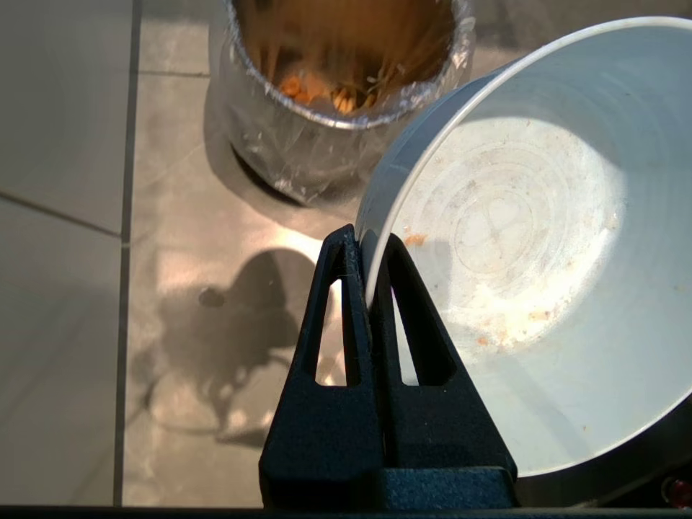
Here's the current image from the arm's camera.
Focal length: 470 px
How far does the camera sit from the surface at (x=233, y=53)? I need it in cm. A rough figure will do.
39 cm
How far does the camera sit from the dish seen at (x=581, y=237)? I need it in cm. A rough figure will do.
21 cm
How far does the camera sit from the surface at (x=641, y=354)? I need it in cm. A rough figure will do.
20 cm
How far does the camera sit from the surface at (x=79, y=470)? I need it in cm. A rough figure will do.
42 cm
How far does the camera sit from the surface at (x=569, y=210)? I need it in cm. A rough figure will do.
21 cm
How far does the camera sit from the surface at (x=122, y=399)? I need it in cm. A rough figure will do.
62 cm
